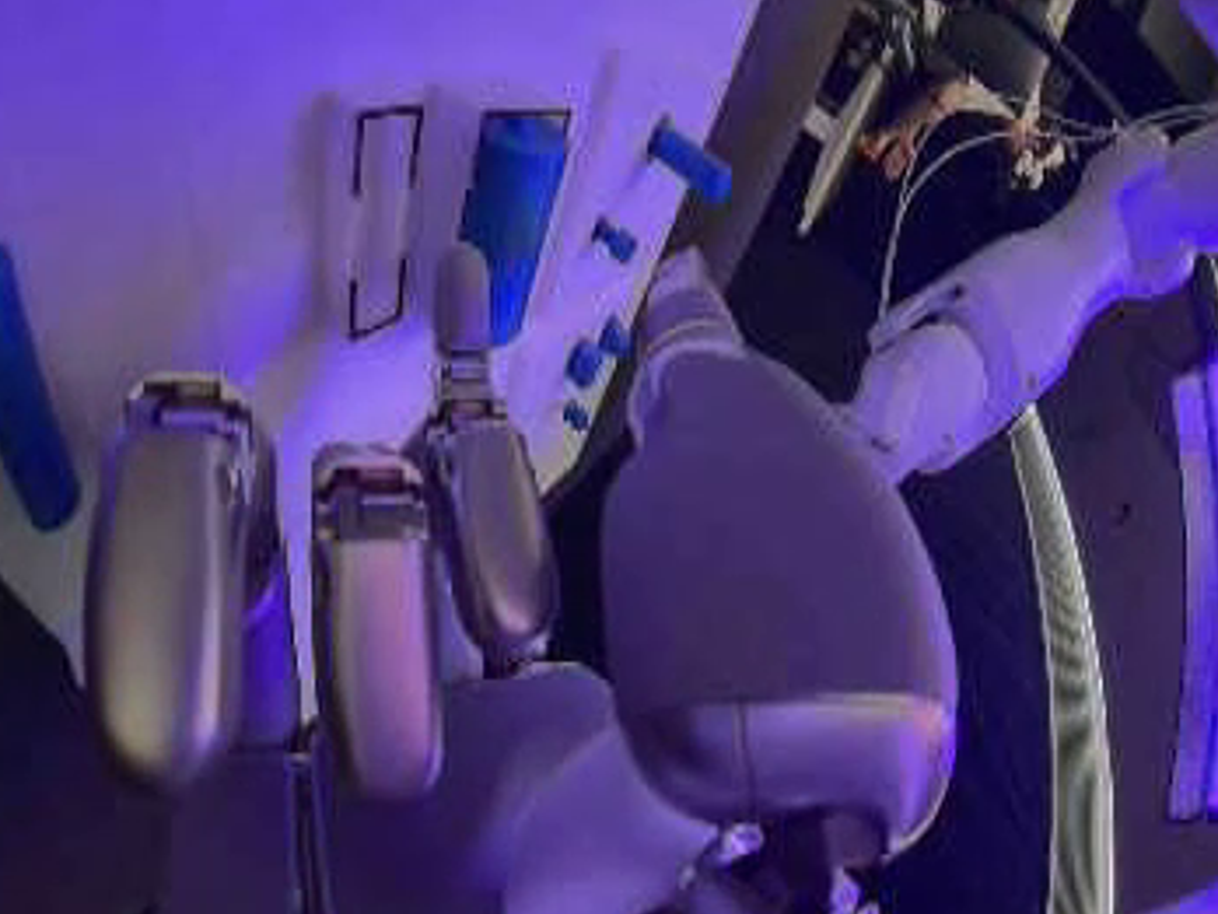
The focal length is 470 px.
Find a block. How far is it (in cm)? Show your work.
Pixel: (512, 208)
Edges: (463, 213), (548, 231)
Size in pixels = sqrt((548 - 463)^2 + (231 - 213)^2) = 87 px
True size: about 2.6 cm
Distance from the camera = focal length * true size / size in pixels = 470 * 2.6 / 87 = 14.0 cm
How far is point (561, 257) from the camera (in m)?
0.221
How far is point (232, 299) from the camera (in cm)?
10.2
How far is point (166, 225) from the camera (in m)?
0.079
